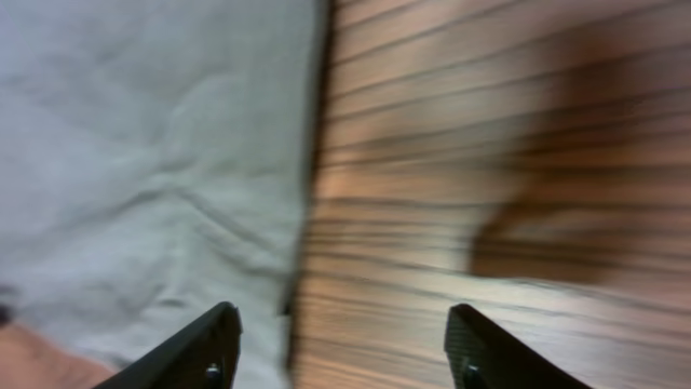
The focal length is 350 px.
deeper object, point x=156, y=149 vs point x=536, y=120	Point x=156, y=149.
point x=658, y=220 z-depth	8.1 cm.
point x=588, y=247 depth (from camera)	9.0 cm.
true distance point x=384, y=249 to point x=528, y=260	4.3 cm.
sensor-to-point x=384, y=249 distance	11.7 cm.
